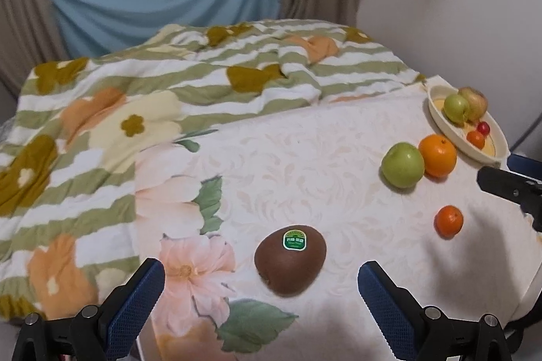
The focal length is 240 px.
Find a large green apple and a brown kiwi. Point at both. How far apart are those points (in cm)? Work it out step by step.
Large green apple: pixel (403, 163), depth ≈ 22.7 cm
Brown kiwi: pixel (288, 258), depth ≈ 17.7 cm
Difference across the image ≈ 15.7 cm
Depth difference = 22.7 - 17.7 = 5.0 cm
Total distance = √(difference across the image² + depth difference²) = √(15.7² + 5.0²) = 16.5 cm
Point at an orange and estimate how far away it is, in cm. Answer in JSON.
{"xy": [438, 151], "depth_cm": 23.6}
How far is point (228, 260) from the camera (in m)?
0.217
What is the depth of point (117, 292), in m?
0.074
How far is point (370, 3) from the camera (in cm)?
92.3
